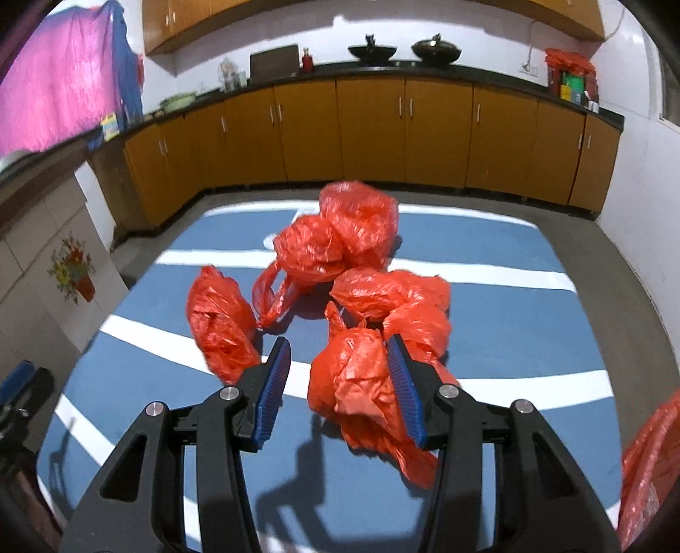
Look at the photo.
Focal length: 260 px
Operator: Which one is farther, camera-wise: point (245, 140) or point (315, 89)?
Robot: Looks like point (245, 140).
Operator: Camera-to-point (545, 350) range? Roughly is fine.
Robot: The depth is 7 inches.
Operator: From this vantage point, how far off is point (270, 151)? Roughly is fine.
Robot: Approximately 60 inches.
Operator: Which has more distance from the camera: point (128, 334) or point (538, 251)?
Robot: I'd go with point (538, 251).
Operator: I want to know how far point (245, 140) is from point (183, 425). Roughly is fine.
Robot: That's roughly 71 inches.
